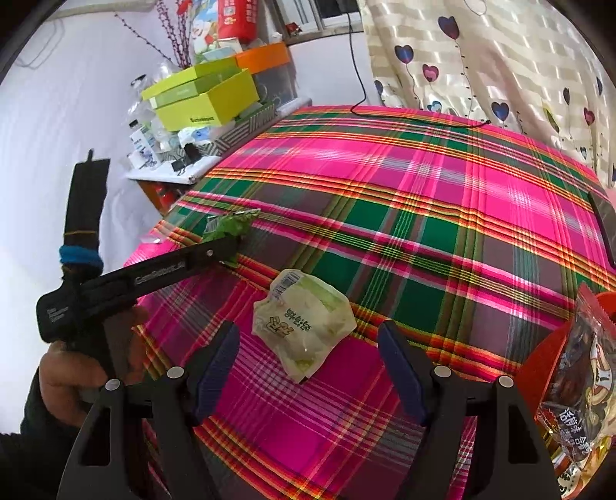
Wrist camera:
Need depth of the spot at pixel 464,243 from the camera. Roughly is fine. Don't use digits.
eighteen centimetres
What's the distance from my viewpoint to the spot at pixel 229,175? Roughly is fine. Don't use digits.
thirty-six centimetres
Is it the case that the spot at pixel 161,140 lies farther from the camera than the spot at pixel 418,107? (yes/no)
yes
